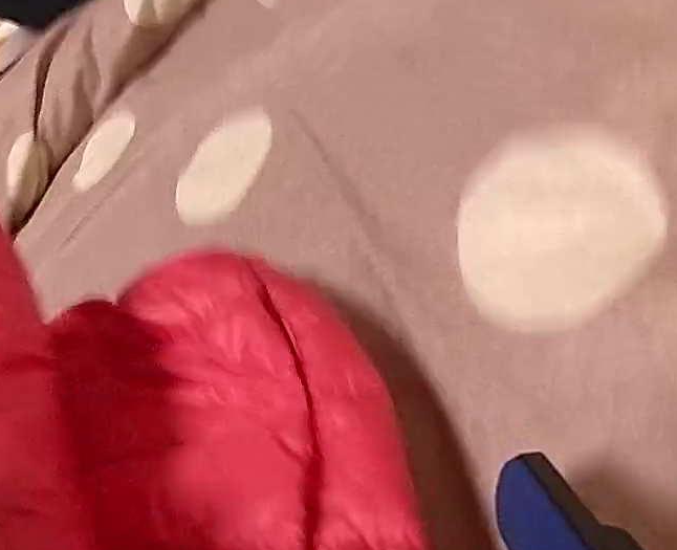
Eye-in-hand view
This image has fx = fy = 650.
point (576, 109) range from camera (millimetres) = 217
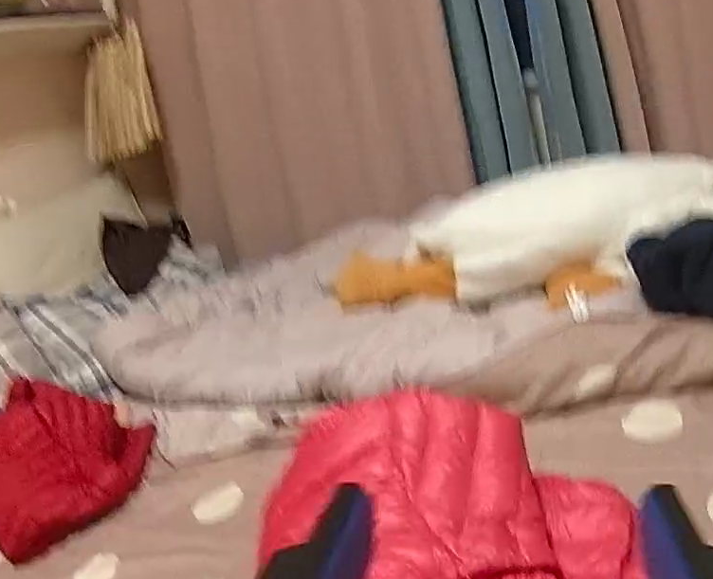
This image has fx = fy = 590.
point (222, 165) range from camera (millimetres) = 1748
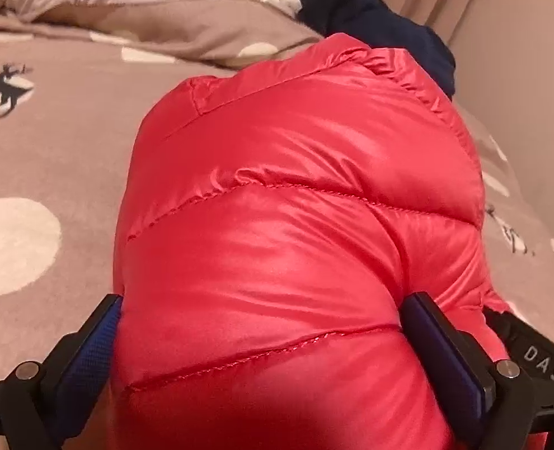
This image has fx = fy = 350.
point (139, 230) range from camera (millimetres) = 109
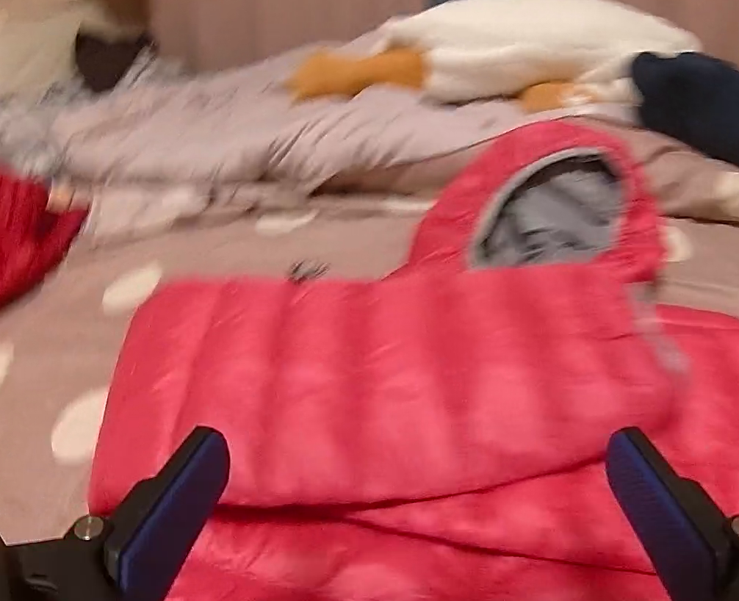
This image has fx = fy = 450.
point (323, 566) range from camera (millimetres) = 150
